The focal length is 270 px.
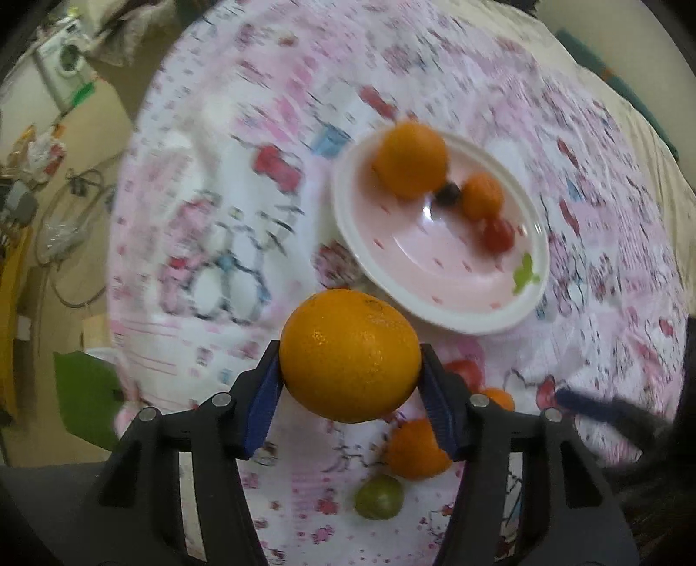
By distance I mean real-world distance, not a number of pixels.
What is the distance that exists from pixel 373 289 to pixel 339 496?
0.141m

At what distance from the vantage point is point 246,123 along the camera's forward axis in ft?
0.589

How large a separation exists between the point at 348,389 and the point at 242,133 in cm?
19.5

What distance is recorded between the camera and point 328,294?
0.110 meters

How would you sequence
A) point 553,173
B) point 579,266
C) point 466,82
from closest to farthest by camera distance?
point 579,266 < point 553,173 < point 466,82

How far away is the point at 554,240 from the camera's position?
213 millimetres

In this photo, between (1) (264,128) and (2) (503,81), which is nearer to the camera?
(1) (264,128)

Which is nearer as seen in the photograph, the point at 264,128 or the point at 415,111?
the point at 264,128

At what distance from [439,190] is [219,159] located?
0.589 ft

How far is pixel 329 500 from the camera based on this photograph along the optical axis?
0.123 metres

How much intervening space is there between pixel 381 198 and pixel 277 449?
19.3cm

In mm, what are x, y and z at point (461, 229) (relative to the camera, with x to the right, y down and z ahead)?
(96, -43, 215)

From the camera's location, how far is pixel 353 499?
127mm

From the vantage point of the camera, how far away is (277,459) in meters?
0.126

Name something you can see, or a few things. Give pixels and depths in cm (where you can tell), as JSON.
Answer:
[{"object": "green fruit", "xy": [377, 496], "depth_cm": 11.7}, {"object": "dark grape", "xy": [449, 194], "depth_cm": 21.0}, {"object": "washing machine", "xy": [65, 61]}, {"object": "small mandarin", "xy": [482, 195], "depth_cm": 19.8}, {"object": "red tomato", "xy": [498, 235], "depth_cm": 19.4}, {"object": "pink plate", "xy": [435, 279], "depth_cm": 19.2}]

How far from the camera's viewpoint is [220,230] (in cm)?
15.7

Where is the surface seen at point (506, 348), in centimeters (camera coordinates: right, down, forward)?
(12.5, 5.5, 18.2)

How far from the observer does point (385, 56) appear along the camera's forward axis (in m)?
0.287
